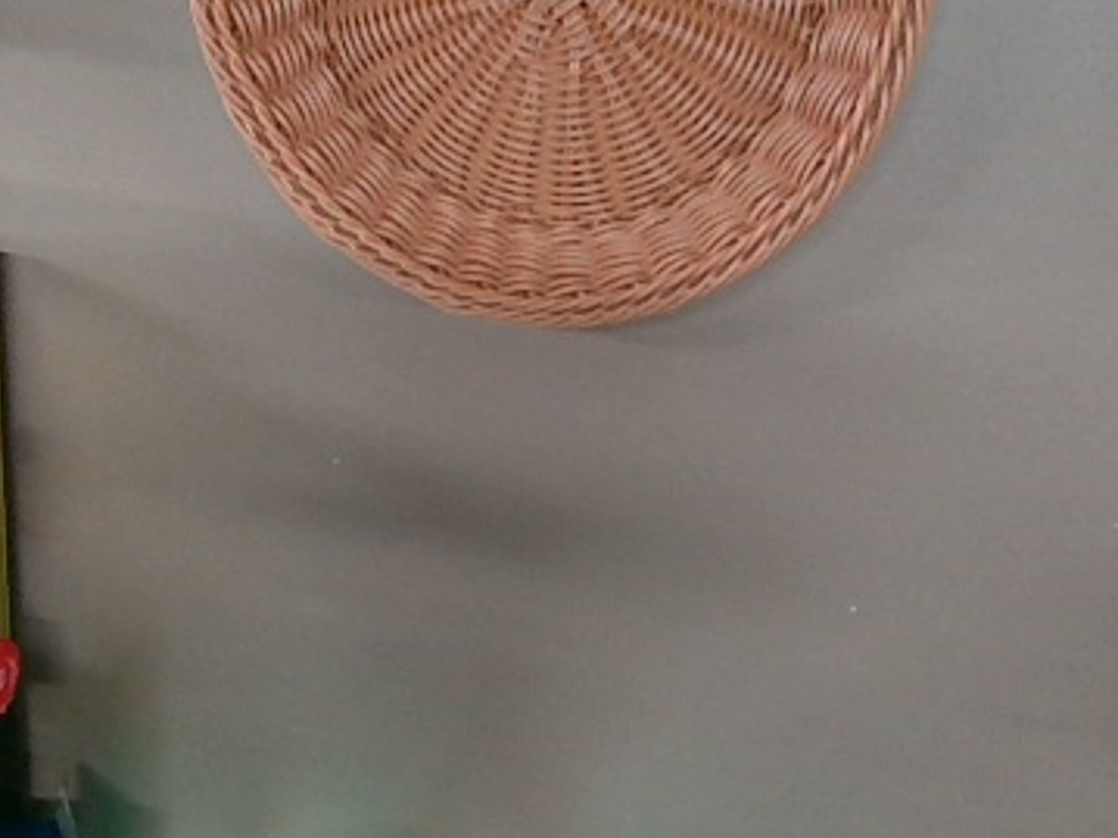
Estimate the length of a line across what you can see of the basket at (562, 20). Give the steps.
Actual size ≈ 29.1 cm
Edges: (200, 37), (923, 37)
Size in pixels = 923 − 200 = 723 px
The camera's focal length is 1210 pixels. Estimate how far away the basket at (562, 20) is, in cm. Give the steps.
Depth = focal length × actual size / size in pixels = 1210 × 29.1 / 723 = 48.7 cm
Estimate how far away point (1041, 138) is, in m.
0.53
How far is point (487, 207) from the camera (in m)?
0.55
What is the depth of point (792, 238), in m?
0.51
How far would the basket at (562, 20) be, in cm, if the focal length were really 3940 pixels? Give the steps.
Depth = focal length × actual size / size in pixels = 3940 × 29.1 / 723 = 158.6 cm
